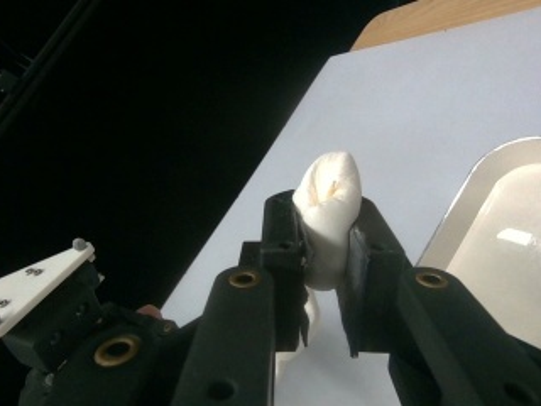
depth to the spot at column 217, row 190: 38.6 in
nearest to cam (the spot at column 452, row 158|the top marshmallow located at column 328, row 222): the top marshmallow located at column 328, row 222
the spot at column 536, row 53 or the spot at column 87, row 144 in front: the spot at column 536, row 53
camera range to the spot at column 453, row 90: 12.2 in
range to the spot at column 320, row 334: 11.0 in
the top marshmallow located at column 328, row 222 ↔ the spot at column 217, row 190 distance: 35.6 in
